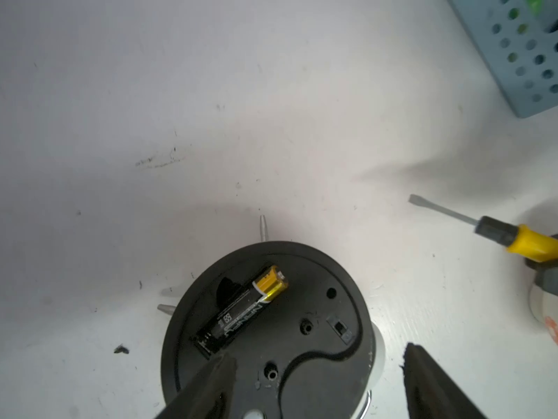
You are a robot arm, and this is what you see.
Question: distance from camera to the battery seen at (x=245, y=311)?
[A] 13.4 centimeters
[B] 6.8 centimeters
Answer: A

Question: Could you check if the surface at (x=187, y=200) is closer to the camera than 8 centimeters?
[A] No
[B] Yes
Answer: A

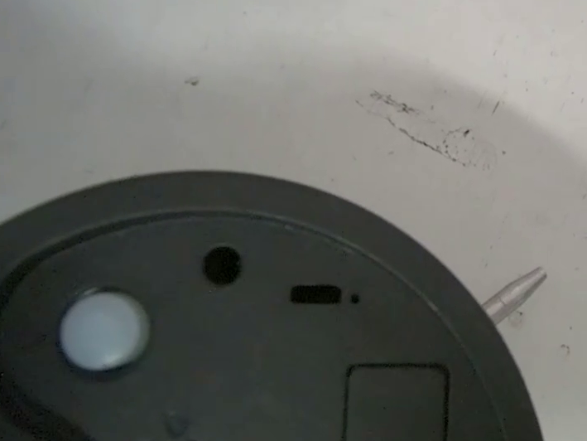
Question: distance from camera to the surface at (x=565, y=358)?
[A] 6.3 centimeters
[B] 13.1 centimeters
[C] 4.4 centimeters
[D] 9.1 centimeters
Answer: B

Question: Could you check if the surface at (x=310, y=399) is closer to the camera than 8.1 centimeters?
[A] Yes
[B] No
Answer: B

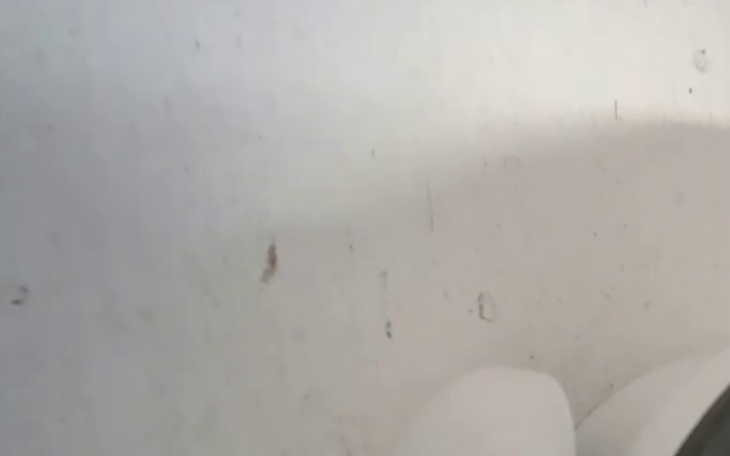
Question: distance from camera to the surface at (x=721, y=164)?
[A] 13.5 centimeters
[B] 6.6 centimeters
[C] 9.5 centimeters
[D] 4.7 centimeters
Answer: A

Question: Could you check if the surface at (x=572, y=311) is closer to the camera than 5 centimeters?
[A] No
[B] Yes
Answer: A

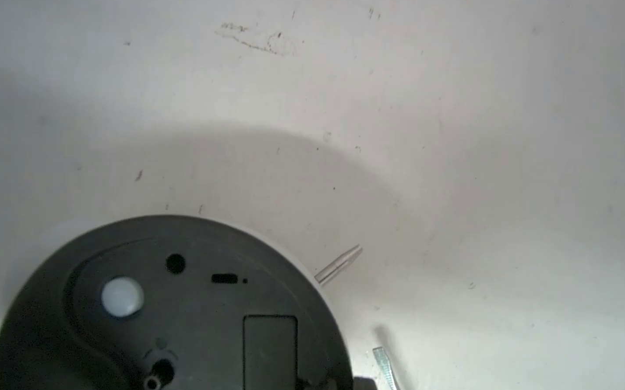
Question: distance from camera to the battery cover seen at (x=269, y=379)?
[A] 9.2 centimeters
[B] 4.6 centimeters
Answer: A

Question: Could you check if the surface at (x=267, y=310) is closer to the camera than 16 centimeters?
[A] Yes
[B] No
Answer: A

